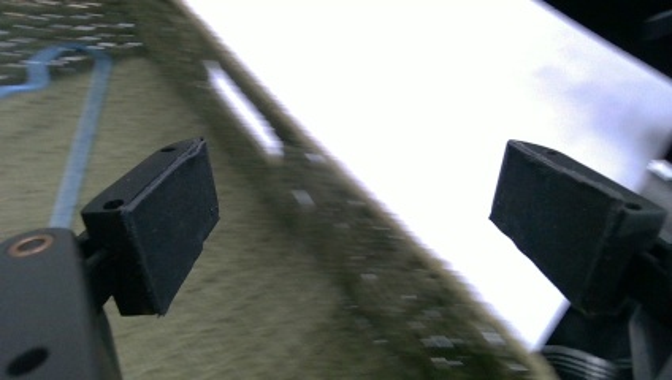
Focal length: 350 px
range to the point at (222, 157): 10.8 inches
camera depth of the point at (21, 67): 10.7 inches
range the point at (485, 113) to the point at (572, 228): 13.9 inches
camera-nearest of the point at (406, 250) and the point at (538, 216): The point at (538, 216)
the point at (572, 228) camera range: 2.8 inches
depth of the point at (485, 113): 15.4 inches
